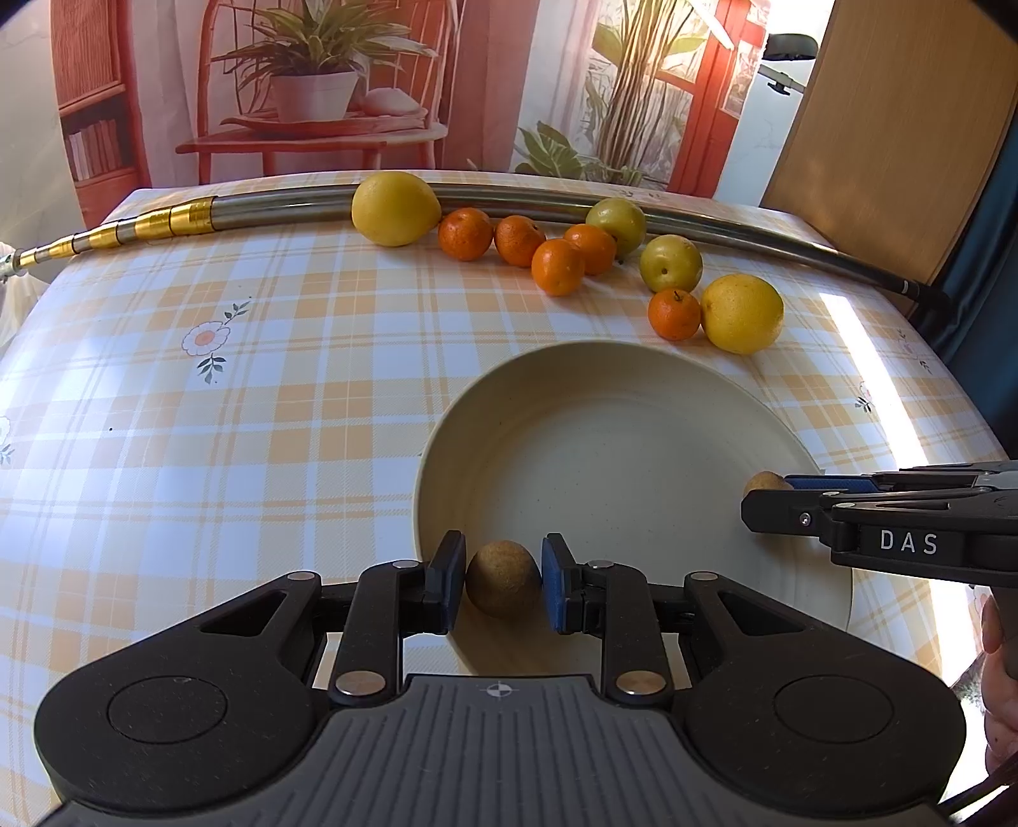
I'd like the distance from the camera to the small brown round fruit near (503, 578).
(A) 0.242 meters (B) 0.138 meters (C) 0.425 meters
B

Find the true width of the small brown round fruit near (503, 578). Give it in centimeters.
2.3 centimeters

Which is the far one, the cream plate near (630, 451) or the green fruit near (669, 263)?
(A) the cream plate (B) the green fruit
B

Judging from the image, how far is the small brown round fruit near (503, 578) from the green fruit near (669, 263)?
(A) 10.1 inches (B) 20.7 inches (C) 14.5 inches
A

